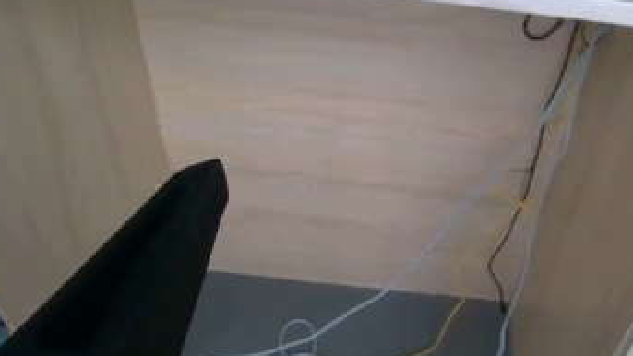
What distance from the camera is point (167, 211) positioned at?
0.117 meters

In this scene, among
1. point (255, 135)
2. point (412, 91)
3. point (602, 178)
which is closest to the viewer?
point (602, 178)

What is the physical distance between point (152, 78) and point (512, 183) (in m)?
0.648

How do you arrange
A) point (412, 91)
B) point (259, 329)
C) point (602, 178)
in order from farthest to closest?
point (259, 329), point (412, 91), point (602, 178)

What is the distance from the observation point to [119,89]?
0.979 m

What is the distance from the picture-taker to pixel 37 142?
82.5 centimetres

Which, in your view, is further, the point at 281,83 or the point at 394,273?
the point at 394,273

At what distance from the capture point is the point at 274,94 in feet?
3.469

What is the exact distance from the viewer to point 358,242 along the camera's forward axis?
1.254 metres

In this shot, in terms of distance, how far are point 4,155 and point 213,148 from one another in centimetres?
41.6

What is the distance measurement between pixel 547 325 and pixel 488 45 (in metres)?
0.475

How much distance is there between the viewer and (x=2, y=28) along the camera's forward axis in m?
0.740

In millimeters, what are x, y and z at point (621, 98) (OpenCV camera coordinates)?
(400, -105, 753)

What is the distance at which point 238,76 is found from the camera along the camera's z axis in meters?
1.048

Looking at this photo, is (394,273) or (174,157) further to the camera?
(394,273)

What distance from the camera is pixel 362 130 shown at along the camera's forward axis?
107.4 cm

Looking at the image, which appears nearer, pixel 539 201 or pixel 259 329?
pixel 539 201

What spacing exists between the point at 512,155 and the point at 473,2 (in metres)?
0.673

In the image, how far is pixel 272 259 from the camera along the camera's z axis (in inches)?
52.29

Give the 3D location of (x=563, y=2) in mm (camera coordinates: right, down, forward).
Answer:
(174, -123, 412)

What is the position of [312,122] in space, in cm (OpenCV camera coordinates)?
(-0.1, -9.3, 108.1)

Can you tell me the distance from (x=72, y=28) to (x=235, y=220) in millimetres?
521

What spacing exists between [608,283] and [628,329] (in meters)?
0.084
